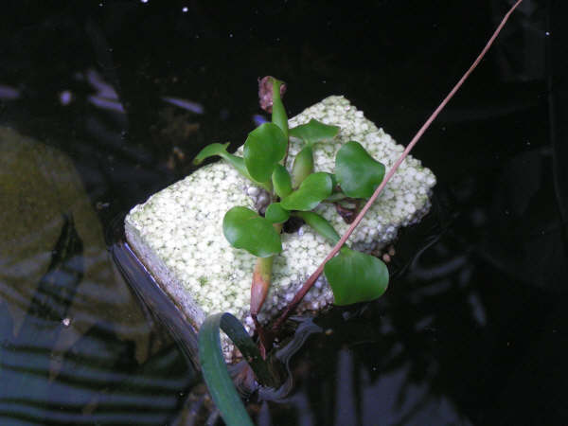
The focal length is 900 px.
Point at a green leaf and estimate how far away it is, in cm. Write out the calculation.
Position in the image: (227, 158)
Edges: (204, 148), (270, 187)
Apparent size = √((270 - 204)² + (187 - 148)²) = 77 px
Physical size ≈ 4.0 cm
Distance from the camera = focal length × physical size / apparent size = 900 × 4.0 / 77 = 46.8 cm
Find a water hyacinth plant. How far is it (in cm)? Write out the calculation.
Position in the image: (301, 201)
Edges: (269, 78), (350, 303)
Apparent size = √((350 - 269)² + (303 - 78)²) = 239 px
Physical size ≈ 11.5 cm
Distance from the camera = focal length × physical size / apparent size = 900 × 11.5 / 239 = 43.3 cm
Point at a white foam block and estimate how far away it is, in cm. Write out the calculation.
Position in the image: (230, 270)
Edges: (148, 267), (423, 168)
Apparent size = √((423 - 148)² + (267 - 168)²) = 292 px
Physical size ≈ 14.7 cm
Distance from the camera = focal length × physical size / apparent size = 900 × 14.7 / 292 = 45.3 cm
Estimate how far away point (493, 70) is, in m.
0.553
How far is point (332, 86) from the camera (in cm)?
54.6
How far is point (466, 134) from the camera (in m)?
0.527
